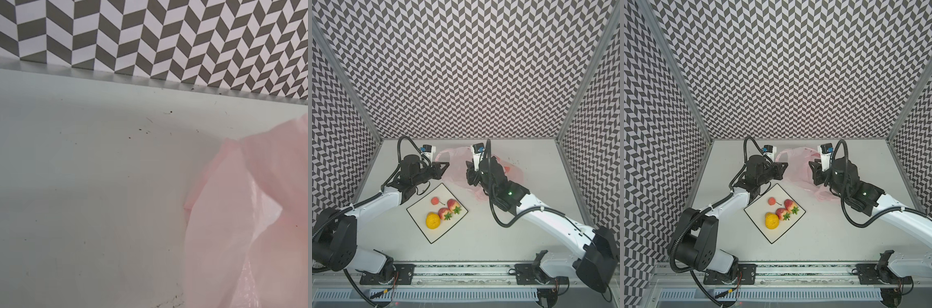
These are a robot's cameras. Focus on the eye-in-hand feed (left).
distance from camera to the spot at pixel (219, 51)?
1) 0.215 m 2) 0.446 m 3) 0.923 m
2)
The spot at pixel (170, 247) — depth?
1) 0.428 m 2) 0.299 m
2)
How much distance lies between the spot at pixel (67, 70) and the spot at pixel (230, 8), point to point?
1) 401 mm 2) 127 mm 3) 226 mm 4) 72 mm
3)
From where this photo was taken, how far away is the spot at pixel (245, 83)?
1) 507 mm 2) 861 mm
1)
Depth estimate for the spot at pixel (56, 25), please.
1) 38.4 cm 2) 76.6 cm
1)
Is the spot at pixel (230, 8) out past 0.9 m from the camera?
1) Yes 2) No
2)
